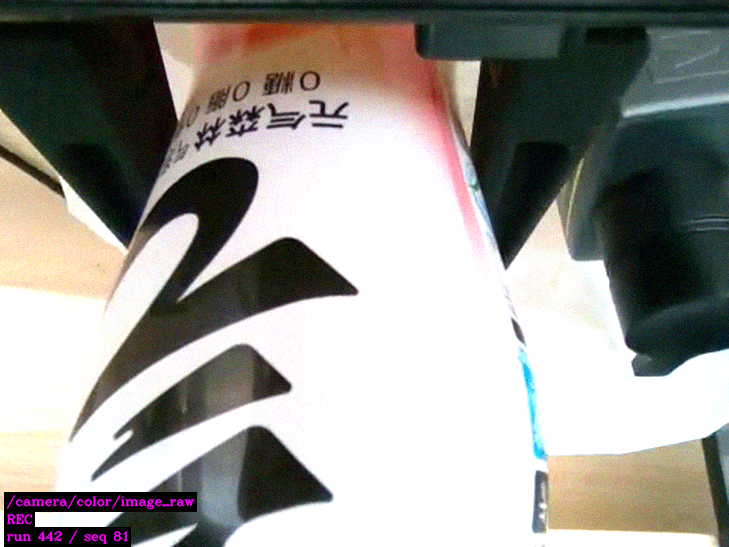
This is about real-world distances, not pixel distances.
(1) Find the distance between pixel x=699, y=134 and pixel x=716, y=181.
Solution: About 0.010 m.
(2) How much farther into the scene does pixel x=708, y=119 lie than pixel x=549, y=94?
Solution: About 0.025 m.
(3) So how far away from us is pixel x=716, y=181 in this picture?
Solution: About 0.097 m.
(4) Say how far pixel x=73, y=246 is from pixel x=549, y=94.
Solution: About 0.341 m.
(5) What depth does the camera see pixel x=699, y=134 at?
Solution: About 0.097 m.
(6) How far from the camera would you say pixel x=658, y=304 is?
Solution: About 0.091 m.
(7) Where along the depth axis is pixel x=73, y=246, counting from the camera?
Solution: About 0.330 m.
